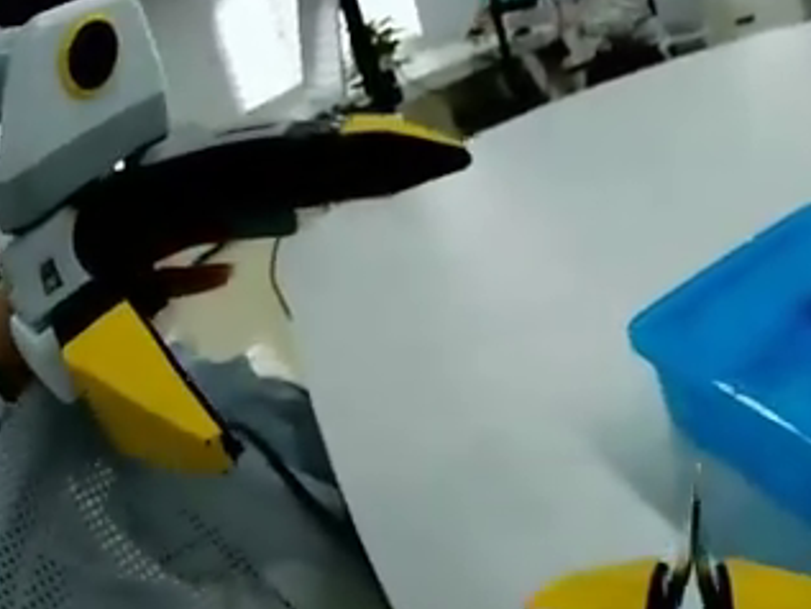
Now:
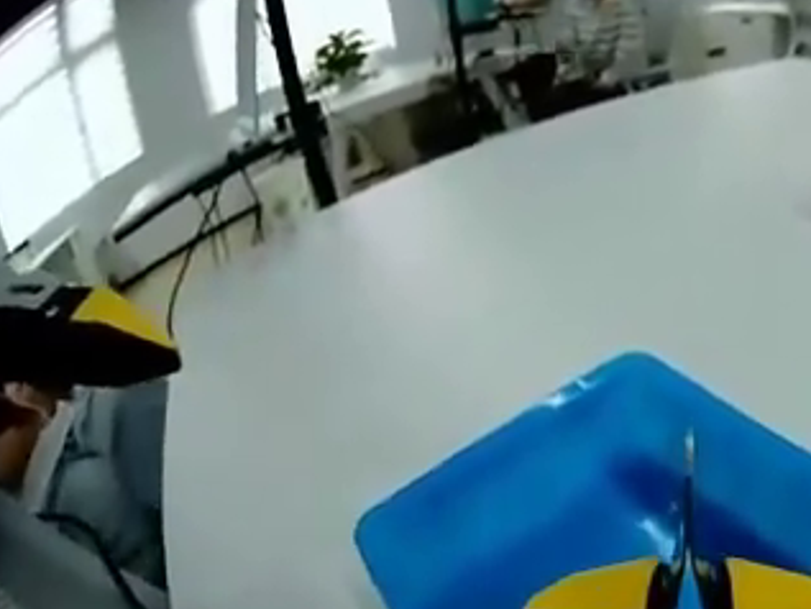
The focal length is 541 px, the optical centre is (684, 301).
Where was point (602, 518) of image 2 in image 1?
[800, 343]
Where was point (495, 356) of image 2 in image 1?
[656, 249]
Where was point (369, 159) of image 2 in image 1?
hidden
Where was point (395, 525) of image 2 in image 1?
[658, 336]
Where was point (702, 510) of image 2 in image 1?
out of view
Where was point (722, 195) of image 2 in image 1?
out of view
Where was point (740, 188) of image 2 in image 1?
out of view
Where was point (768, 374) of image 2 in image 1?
out of view
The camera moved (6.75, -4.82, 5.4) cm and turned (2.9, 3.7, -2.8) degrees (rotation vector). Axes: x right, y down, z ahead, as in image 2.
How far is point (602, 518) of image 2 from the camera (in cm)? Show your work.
In image 1: (800, 343)
Lens distortion: too large to triangulate
Estimated depth ≈ 19.2 cm
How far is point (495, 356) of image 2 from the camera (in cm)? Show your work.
In image 1: (656, 249)
Lens distortion: too large to triangulate
Estimated depth ≈ 28.9 cm
